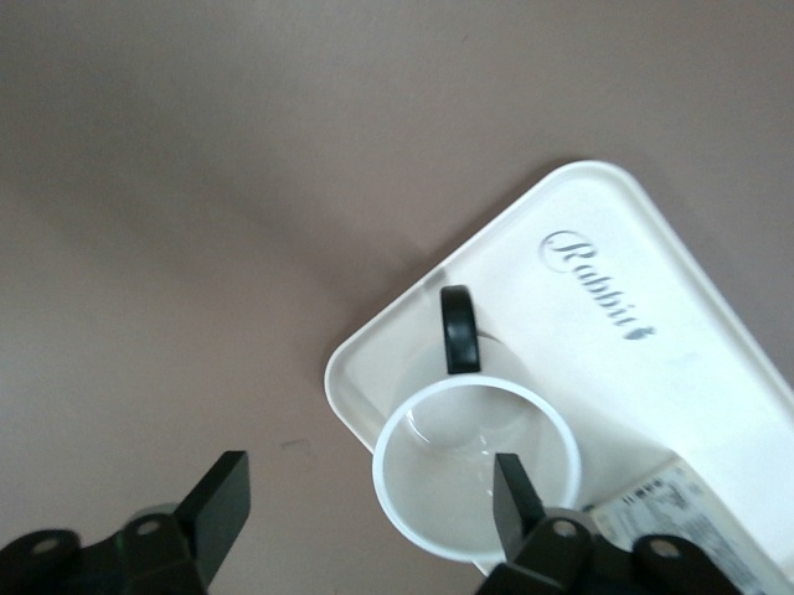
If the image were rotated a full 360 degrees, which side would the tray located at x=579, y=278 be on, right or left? right
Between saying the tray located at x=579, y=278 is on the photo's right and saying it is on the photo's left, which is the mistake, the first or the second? the second
